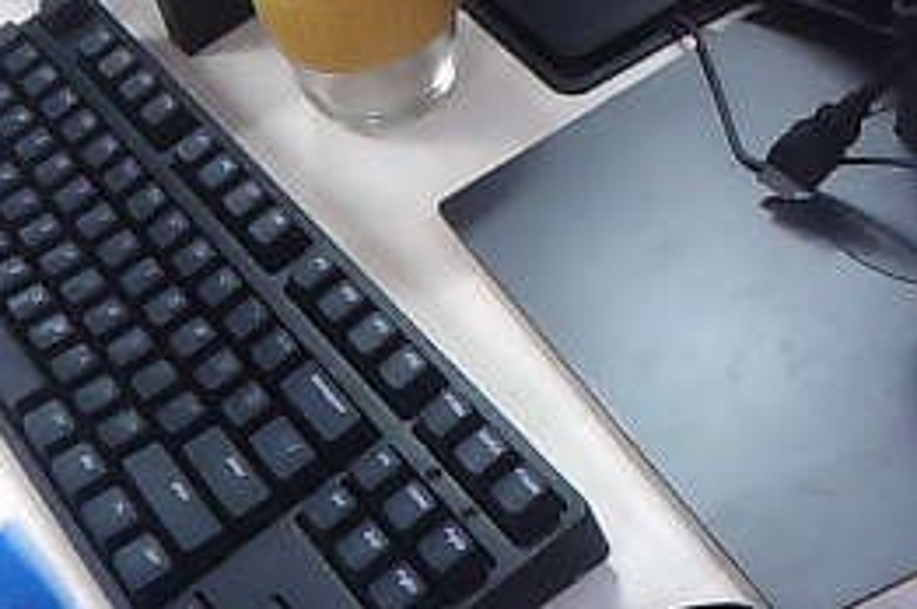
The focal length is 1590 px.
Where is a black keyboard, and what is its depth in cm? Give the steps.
Location: (309, 516)
Edge pixels: (41, 482), (347, 260)
Size in the image = √((347 - 41)² + (482 - 260)²) = 378 px
True size ≈ 13.0 cm
Distance = focal length · true size / size in the image = 1590 · 13.0 / 378 = 54.7 cm
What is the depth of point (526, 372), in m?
0.561
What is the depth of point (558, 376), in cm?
55.7
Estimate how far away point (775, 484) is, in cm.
50.3
